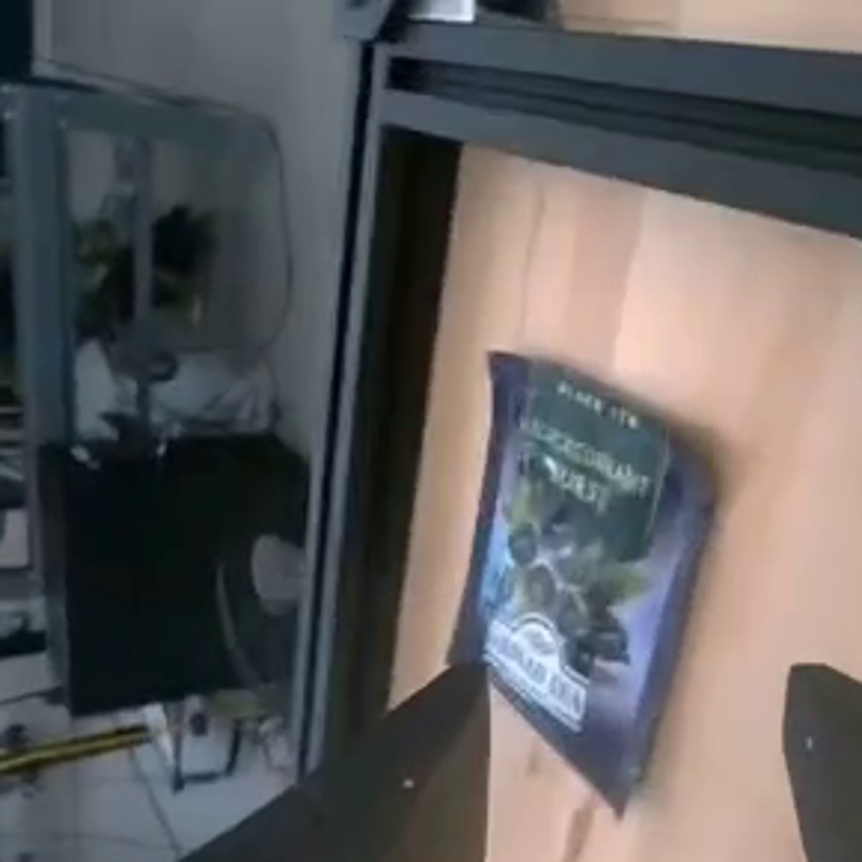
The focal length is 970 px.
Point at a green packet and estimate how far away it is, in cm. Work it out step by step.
Pixel: (601, 491)
Endpoints: (560, 751), (608, 391)
Size in the image = √((608 − 560)² + (751 − 391)²) = 363 px
True size ≈ 7.4 cm
Distance = focal length × true size / size in the image = 970 × 7.4 / 363 = 19.8 cm
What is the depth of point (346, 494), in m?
0.238
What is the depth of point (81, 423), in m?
2.377
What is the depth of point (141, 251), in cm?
243.9
